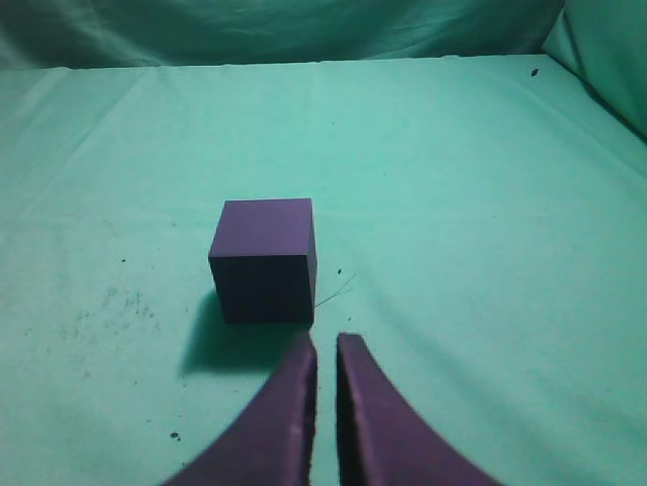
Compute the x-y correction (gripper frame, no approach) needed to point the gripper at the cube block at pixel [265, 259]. left: 0.028 meters and down: 0.054 meters
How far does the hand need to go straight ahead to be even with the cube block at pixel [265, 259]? 0.136 meters
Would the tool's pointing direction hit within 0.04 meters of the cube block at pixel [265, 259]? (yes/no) no
